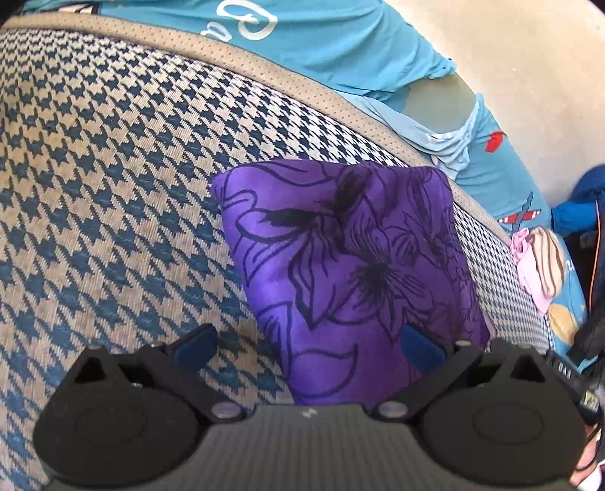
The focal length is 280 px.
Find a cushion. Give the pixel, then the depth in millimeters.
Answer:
(114,181), 148 millimeters

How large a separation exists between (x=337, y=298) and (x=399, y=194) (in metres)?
0.130

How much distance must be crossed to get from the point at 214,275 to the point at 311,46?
0.309 meters

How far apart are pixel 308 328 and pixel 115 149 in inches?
7.03

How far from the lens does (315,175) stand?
163 millimetres

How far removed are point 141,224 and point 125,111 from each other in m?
0.107

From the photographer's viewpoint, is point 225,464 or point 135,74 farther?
point 135,74

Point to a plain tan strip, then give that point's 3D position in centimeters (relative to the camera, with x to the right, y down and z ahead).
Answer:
(287,87), at (-2.6, -20.8, 29.5)

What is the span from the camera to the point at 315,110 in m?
0.322

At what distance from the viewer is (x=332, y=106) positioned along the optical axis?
1.059 ft

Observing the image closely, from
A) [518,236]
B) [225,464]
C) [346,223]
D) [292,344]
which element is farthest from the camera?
[518,236]

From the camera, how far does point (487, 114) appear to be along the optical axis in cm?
39.7

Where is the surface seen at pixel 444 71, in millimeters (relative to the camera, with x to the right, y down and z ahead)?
(200, -280, 313)

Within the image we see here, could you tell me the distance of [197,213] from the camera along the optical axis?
17.8cm

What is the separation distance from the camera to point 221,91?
0.237 metres

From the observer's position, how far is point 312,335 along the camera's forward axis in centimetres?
13.4

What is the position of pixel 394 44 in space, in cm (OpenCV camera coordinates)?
(11.8, -29.6, 29.0)

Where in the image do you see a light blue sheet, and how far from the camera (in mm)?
(333, 38), 276 mm

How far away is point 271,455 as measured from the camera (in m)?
0.046

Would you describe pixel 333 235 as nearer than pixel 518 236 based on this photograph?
Yes
